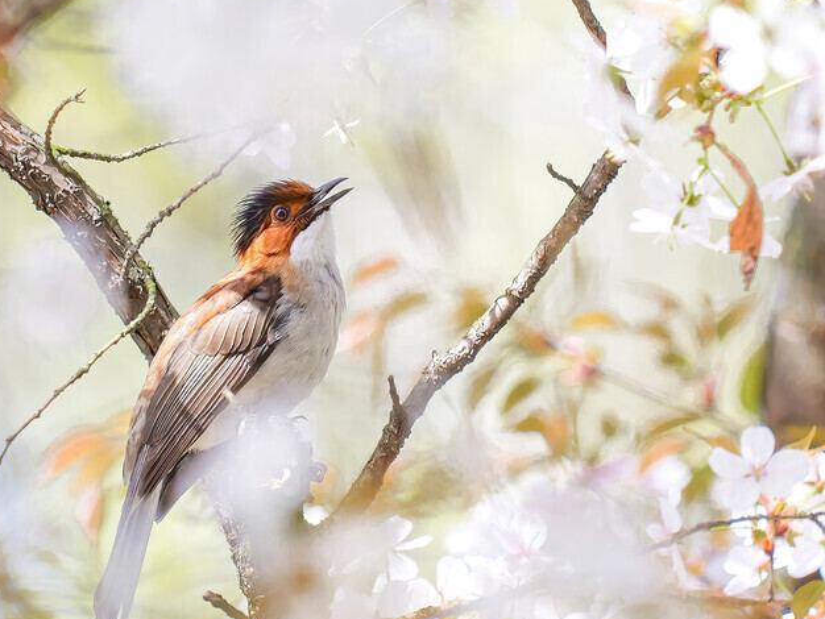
### Give me the range from the camera to the tree branch at pixel 477,337. (Unit: cm) Roughly is fine. Reply in plain English.
Maybe 46 centimetres.

### Which is nearest the camera out of the spot at pixel 311,103 and the spot at pixel 821,254? Reply in plain English.
That's the spot at pixel 311,103.

### At what distance from the camera does the bird at pixel 227,364 appear, in cm? Roughly is fine. Reply in plain English.
The bird at pixel 227,364 sits about 55 centimetres away.

### Measure the straight-line distance from the spot at pixel 269,8 to the bird at pixel 227,364. (Unit: cm) Roughly is fine. Reply in plain English.
Close to 15 centimetres.

### Estimate the distance between the camera and the spot at pixel 8,285. (Unit: cm) Roughly is fine. Reply in plain English.
Looks like 56 centimetres.

### Measure how far the spot at pixel 311,103 and the tree branch at pixel 477,337 are from each other. (Unit: cm) Roughly is fine. Reply in plain English.
About 13 centimetres, straight-line.

### Let me know the depth of the spot at pixel 269,8. (Unit: cm) Roughly is fine. Reply in plain English.
Close to 55 centimetres.

